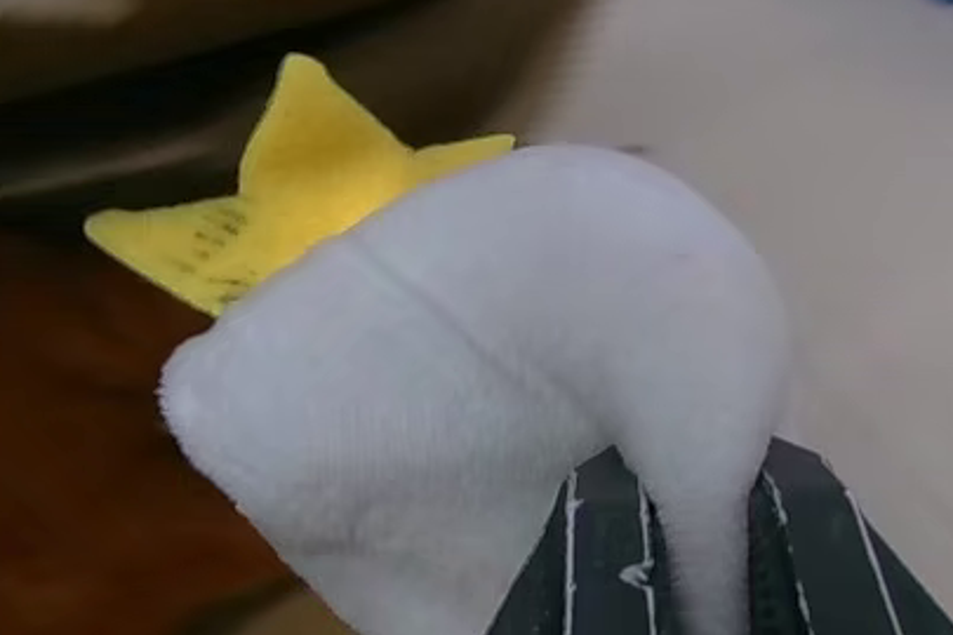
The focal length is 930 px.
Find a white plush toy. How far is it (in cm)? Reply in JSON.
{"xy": [549, 306], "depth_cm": 9.1}
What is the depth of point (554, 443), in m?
0.093
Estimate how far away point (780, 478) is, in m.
0.078
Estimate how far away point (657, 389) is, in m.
0.083
